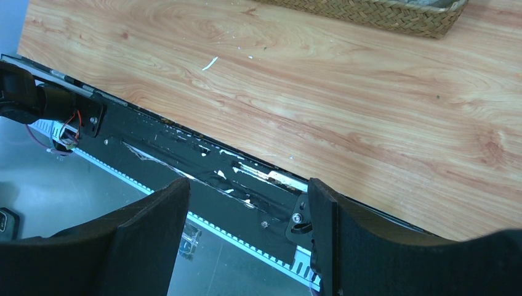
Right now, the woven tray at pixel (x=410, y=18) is 0.263 m from the gripper tips.
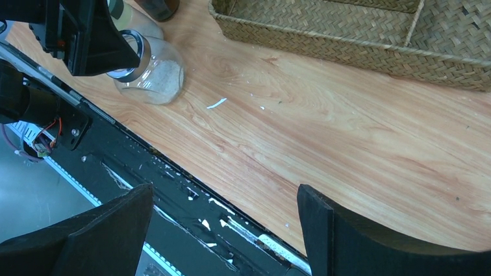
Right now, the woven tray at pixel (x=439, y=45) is 0.343 m from the gripper tips.
